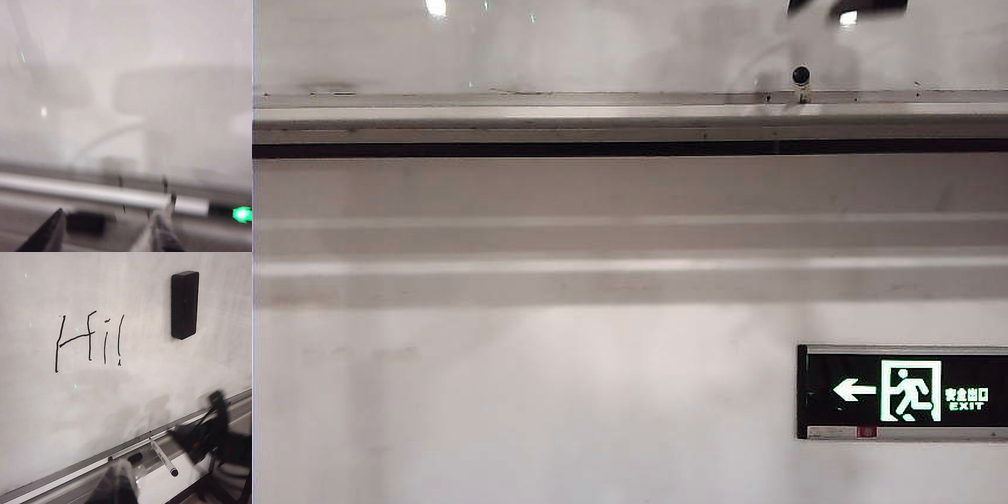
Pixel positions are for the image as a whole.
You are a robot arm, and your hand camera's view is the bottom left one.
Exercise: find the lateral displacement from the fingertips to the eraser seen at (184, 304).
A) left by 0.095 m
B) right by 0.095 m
B
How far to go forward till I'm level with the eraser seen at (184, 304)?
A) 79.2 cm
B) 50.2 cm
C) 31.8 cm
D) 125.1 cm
C
